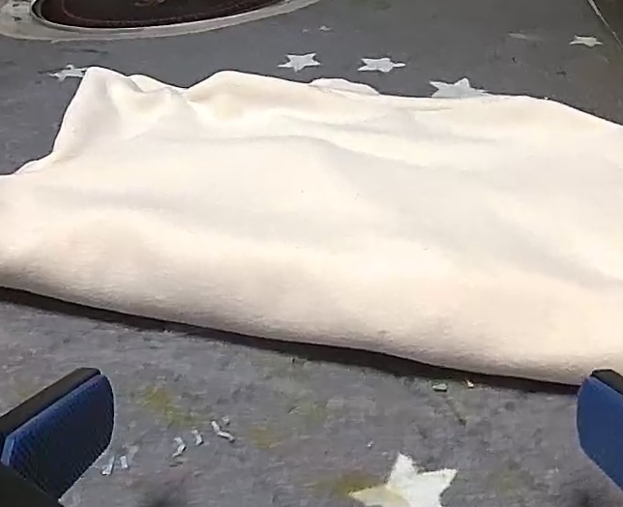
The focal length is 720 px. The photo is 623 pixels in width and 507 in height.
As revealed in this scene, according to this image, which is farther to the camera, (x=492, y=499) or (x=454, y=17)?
(x=454, y=17)

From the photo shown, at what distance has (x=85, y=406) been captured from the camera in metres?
0.120

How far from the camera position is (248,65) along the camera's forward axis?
411 millimetres

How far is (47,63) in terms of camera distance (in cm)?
43.2

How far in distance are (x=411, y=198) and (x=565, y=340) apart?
0.076m

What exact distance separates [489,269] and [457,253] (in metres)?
0.012

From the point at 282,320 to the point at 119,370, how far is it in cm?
5.5

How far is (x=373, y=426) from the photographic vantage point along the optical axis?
200mm

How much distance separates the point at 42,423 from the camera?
0.348ft

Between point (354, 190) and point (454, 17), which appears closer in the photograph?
point (354, 190)

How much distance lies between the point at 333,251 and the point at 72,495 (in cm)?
10.5

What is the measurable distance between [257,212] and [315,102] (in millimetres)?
97

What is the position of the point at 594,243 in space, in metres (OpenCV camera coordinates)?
(0.092, -0.002, 0.223)

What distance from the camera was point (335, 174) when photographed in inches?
10.15

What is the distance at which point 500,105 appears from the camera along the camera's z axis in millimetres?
302

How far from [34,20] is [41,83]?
14.6cm

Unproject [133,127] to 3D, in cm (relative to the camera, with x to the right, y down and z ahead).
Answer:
(-7.7, -5.3, 30.0)

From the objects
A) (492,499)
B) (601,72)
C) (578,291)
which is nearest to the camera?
(492,499)

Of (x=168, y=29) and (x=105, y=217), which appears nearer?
(x=105, y=217)

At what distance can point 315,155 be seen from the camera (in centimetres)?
27.0

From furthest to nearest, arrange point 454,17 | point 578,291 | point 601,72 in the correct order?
point 454,17, point 601,72, point 578,291

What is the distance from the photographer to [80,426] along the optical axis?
4.63 inches

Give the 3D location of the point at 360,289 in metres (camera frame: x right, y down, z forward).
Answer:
(0.014, 0.011, 0.210)
